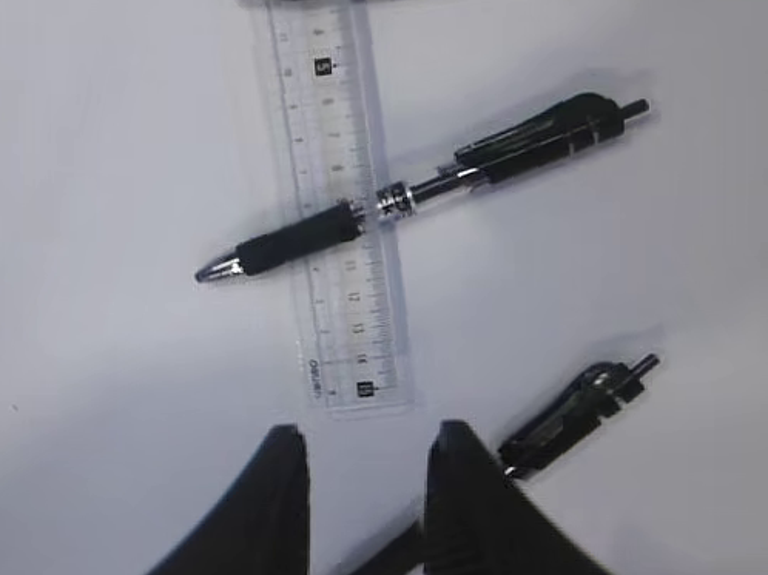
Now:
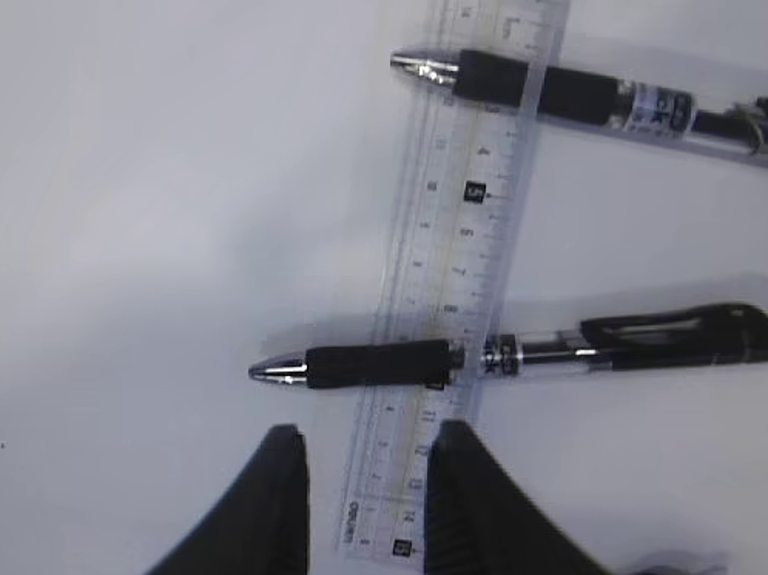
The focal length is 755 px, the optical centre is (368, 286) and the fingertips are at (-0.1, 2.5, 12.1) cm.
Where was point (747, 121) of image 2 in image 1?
out of view
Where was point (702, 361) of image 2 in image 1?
[562, 154]
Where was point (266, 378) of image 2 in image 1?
[210, 277]
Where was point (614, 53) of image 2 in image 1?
out of view
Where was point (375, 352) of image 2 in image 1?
[291, 230]
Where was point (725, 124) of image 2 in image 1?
out of view
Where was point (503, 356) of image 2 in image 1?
[396, 198]
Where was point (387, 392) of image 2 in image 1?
[310, 257]
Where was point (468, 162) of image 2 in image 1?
[309, 45]
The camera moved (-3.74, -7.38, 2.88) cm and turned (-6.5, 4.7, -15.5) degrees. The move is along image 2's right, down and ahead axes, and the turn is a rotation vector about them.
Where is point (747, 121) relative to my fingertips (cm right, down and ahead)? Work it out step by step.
Same point in image 1: out of view, so can't triangulate
Estimated depth ~ 18.3 cm
Right of the camera = (x - centre x) * depth / focal length = (747 - 368) * 18.3 / 755 = 9.2 cm
Down from the camera = (y - centre y) * depth / focal length = (121 - 286) * 18.3 / 755 = -4.0 cm
From the fingertips = (right, down, depth) - fingertips = (9.2, -4.0, 18.3) - (-0.1, 2.5, 12.1) = (9.3, -6.5, 6.2) cm
Between the fingers? no
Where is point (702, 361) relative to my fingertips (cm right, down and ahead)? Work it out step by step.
Same point in image 1: (562, 154)
Lens distortion: small
With the camera's turn undone = (562, 154) rotated by (6.5, -4.7, 15.5) degrees = (541, 117)
Disparity in y = 117 - 361 = -244 px
Pixels from centre = 117 - 286 = -169 px
Depth = (focal length * move down - pixels from centre * move ahead) / disparity = (755 * (-7.38) - (-169) * 2.88) / (-244) = (-5571.9 - (-486.72)) / (-244) = -5085.18 / (-244) = 20.8 cm
Right of the camera = (x - centre x) * depth / focal length = (702 - 368) * 20.8 / 755 = 9.2 cm
Down from the camera = (y - centre y) * depth / focal length = (361 - 286) * 20.8 / 755 = 2.1 cm
From the fingertips = (right, down, depth) - fingertips = (9.2, 2.1, 20.8) - (-0.1, 2.5, 12.1) = (9.3, -0.4, 8.7) cm
Between the fingers? no
